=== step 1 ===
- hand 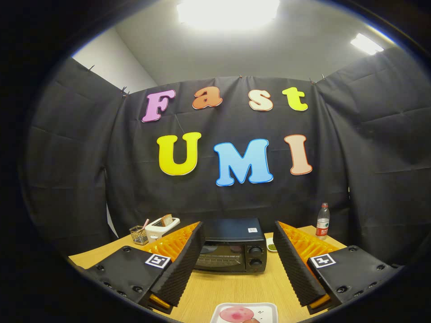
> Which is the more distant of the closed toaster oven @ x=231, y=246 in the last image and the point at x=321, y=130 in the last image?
point at x=321, y=130 in the last image
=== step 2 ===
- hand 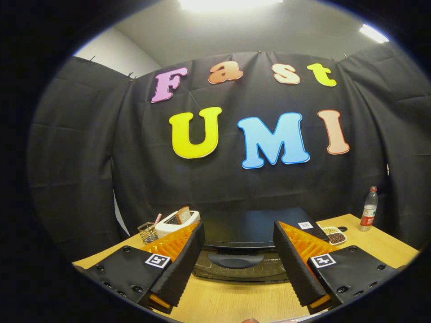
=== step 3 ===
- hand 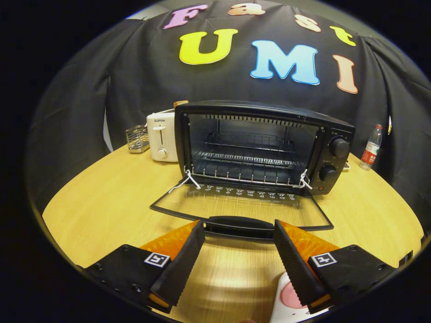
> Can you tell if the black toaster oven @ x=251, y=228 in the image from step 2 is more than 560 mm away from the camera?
No.
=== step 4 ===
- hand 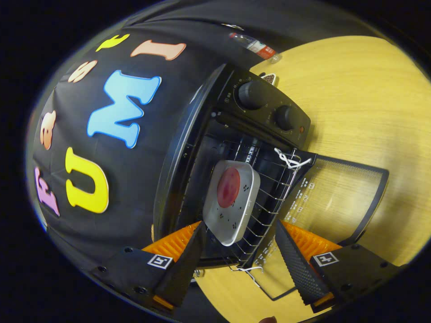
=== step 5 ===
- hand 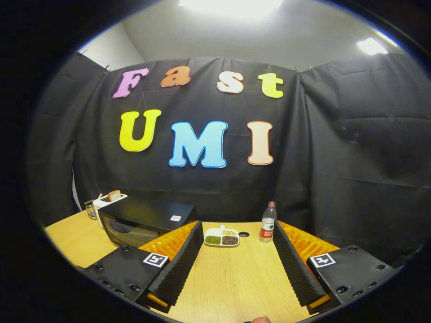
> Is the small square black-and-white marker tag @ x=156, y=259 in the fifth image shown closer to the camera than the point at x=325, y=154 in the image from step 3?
Yes.
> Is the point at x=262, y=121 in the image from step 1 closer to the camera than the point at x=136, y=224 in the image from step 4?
No.
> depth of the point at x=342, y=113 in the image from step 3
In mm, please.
520
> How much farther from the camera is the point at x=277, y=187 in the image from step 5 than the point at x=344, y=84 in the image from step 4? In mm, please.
521
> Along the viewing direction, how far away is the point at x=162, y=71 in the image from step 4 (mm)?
520
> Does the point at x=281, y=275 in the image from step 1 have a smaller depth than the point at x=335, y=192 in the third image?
No.
